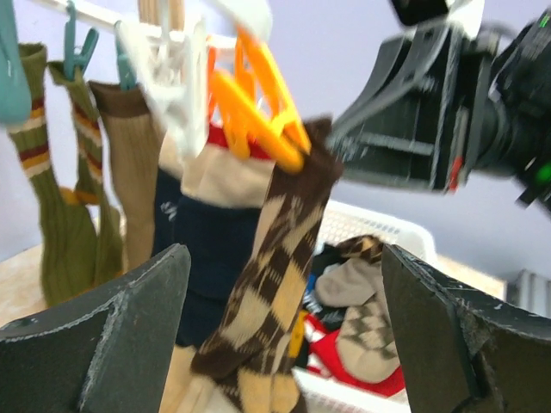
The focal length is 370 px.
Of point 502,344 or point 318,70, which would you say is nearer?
point 502,344

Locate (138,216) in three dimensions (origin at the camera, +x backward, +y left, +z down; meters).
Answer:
(-0.430, 0.157, 0.011)

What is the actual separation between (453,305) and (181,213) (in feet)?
0.800

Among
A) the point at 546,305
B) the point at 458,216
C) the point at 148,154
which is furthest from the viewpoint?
the point at 458,216

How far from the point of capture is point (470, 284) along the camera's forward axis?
2.203 ft

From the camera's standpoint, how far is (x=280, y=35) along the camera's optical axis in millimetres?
818

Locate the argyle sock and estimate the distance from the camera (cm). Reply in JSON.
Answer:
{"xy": [275, 276], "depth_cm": 21.4}

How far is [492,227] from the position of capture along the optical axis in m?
0.729

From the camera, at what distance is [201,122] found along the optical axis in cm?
16.1

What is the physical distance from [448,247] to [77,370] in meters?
0.836

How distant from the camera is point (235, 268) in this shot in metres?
0.287

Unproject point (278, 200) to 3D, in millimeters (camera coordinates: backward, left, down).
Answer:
(-194, -2, -3)

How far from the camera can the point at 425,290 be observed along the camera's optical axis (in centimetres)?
10.0

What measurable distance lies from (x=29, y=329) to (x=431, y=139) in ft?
0.705

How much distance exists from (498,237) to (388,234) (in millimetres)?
278

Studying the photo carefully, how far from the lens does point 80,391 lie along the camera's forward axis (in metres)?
0.073

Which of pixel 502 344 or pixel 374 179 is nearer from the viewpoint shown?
pixel 502 344

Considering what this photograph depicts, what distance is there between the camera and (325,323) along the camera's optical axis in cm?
49.8
